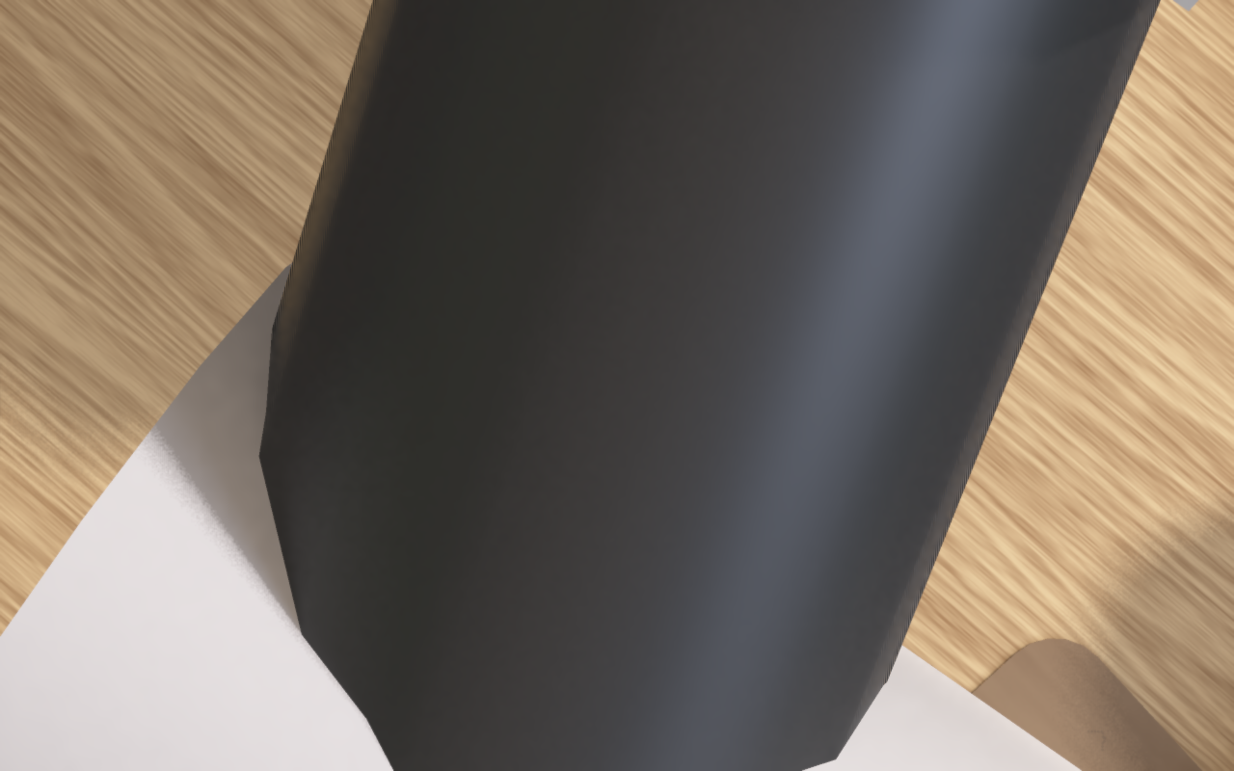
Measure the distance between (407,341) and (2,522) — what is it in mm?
484

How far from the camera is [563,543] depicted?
487mm

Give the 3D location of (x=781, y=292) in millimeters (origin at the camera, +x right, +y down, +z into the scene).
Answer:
(17, -10, 471)

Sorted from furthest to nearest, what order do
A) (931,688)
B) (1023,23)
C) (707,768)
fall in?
(931,688), (707,768), (1023,23)

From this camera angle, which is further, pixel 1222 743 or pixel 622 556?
pixel 1222 743

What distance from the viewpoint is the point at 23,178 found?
0.96m

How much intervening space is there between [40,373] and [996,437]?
0.661 feet

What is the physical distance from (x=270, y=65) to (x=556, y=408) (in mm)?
488

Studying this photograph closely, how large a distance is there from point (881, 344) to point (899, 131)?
0.086 ft

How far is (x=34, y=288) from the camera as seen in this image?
95.8 centimetres

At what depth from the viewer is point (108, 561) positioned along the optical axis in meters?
0.51

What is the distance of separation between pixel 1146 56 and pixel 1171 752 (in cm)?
14.6

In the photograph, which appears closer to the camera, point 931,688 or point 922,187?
point 922,187

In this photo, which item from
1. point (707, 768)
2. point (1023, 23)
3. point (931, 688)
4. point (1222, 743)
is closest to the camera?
point (1023, 23)

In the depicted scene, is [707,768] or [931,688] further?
[931,688]

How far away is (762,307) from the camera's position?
47.2 centimetres

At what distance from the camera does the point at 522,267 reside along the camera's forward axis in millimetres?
476

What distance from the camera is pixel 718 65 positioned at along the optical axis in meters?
0.46

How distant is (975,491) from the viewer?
0.96 meters

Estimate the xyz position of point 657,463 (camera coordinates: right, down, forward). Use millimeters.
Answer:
(4, 8, 481)

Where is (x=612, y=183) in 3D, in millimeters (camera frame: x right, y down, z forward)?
(0, -21, 467)

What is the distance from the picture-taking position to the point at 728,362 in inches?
18.69
